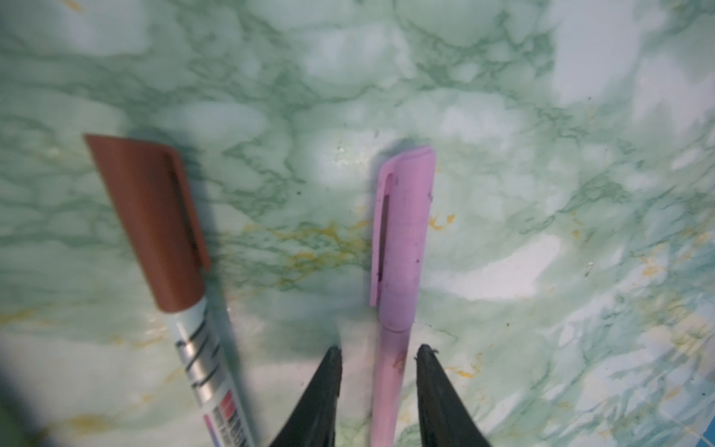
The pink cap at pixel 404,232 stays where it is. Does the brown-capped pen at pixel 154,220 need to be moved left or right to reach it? right
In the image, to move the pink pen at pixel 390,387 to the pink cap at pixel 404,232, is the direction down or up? up
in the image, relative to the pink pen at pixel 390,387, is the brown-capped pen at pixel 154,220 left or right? left
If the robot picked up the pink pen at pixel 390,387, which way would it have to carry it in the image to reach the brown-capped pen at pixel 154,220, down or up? up
